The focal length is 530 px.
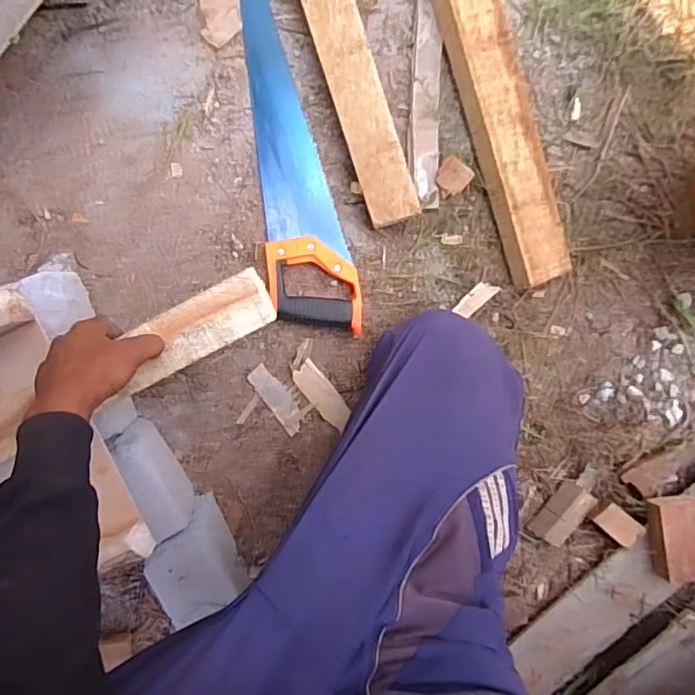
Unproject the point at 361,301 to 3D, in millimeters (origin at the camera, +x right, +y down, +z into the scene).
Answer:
(14, -55, 700)

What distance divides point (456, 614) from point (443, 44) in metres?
0.647

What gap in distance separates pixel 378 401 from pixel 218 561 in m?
0.299

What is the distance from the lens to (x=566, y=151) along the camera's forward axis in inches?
29.34

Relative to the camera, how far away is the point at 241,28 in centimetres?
70.1

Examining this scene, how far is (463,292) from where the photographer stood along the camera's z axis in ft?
2.431

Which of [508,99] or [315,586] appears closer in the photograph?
[315,586]

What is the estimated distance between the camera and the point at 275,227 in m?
0.698

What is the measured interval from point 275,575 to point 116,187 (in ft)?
1.676

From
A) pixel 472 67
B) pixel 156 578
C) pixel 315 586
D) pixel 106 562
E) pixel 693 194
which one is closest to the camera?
pixel 315 586

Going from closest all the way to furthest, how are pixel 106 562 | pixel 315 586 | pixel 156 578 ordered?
pixel 315 586, pixel 106 562, pixel 156 578

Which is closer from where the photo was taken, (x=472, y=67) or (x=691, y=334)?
(x=472, y=67)

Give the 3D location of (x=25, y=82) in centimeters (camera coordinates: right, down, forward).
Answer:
(-40.6, -33.0, 65.7)

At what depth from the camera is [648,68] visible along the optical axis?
737 mm

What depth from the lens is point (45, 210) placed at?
0.637 m

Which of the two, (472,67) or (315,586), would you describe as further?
(472,67)

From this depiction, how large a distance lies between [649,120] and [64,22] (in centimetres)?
73.7

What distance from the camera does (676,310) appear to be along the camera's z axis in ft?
2.470

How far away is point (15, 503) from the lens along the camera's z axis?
13.28 inches

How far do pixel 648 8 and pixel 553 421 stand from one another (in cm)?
50.7

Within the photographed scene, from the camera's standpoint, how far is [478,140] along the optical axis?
2.345ft

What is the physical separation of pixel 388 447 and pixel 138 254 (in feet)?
1.333

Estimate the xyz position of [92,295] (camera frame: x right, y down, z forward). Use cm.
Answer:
(-32.9, -6.6, 65.7)
